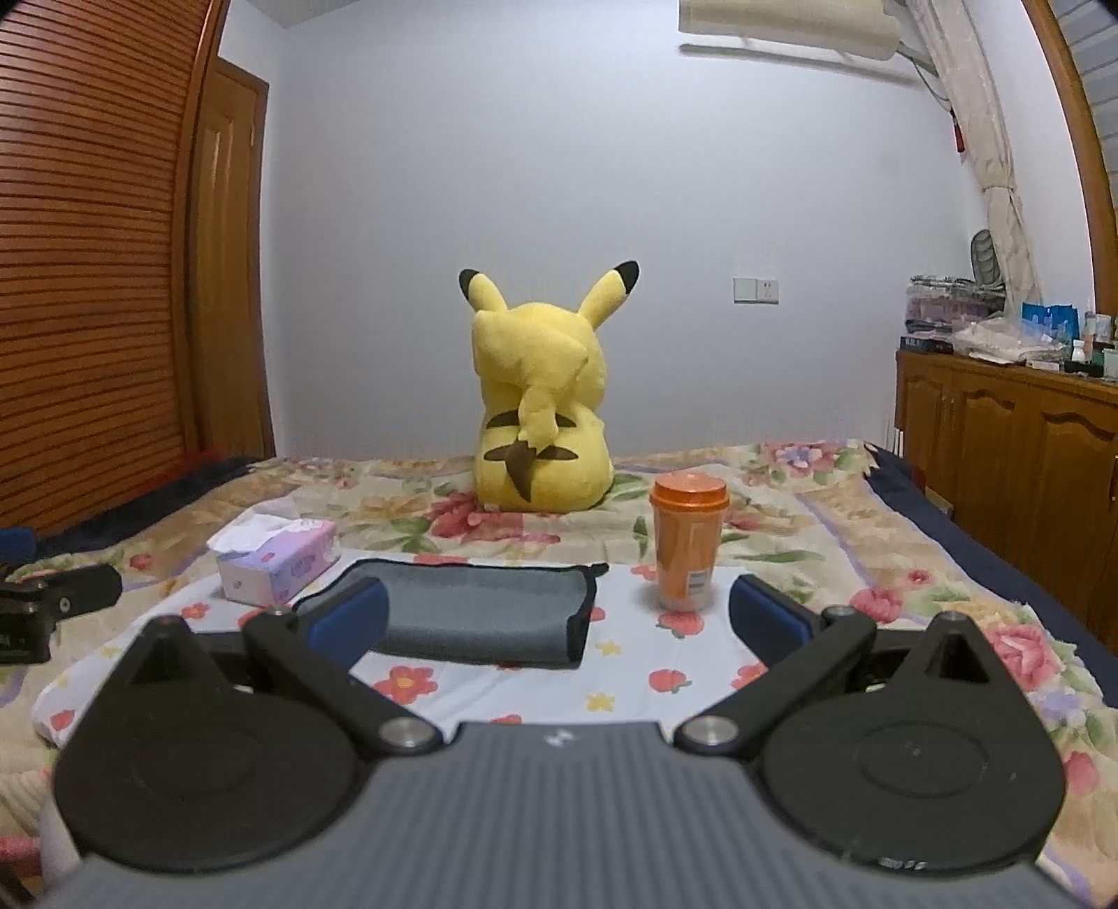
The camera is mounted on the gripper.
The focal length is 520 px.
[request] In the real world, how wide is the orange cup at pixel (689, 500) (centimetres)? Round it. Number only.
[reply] 7
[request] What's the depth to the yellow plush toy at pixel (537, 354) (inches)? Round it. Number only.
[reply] 32
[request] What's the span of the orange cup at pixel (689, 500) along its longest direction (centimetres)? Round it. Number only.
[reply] 15
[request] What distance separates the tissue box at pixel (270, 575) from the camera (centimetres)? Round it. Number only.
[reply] 50
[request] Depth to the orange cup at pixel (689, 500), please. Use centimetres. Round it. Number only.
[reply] 49
